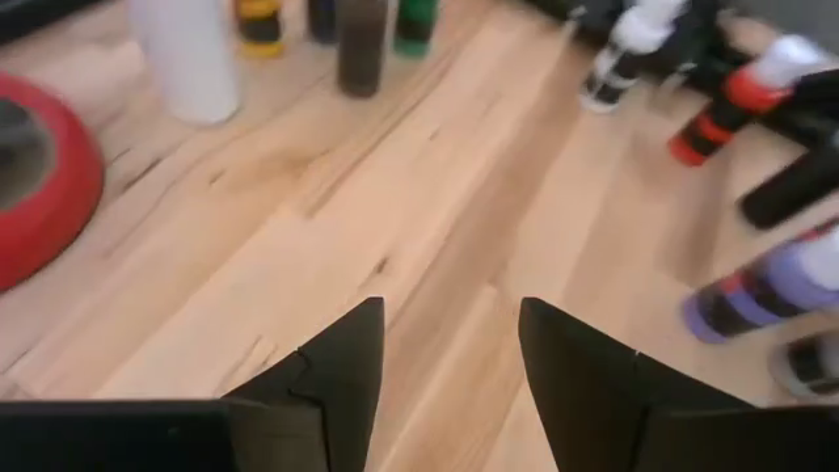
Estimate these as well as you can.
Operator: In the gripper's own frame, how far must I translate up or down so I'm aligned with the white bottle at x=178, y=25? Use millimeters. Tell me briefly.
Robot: Go 86 millimetres up.
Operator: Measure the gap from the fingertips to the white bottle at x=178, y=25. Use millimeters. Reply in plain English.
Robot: Distance from the fingertips to the white bottle at x=178, y=25: 224 millimetres.
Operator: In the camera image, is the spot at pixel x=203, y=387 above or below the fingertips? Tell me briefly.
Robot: The spot at pixel x=203, y=387 appears below the fingertips in the camera image.
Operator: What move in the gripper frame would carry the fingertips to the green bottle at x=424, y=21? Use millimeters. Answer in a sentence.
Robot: It's 10 millimetres to the left, 102 millimetres up and 267 millimetres forward.
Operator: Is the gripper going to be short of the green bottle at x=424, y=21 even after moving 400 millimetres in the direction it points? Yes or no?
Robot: no
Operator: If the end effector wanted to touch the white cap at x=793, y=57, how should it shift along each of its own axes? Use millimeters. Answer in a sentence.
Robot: Measured from the fingertips in the gripper frame, the white cap at x=793, y=57 lies 224 millimetres to the right, 73 millimetres up and 193 millimetres forward.
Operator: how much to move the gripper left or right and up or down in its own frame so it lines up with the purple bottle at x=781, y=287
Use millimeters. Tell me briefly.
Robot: You'd move 171 millimetres to the right and 39 millimetres down.
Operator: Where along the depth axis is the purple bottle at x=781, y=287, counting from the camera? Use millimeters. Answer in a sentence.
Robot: The range from the camera to the purple bottle at x=781, y=287 is 211 millimetres.
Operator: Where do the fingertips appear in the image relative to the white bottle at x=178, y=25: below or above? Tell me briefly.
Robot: The fingertips appear below the white bottle at x=178, y=25 in the image.
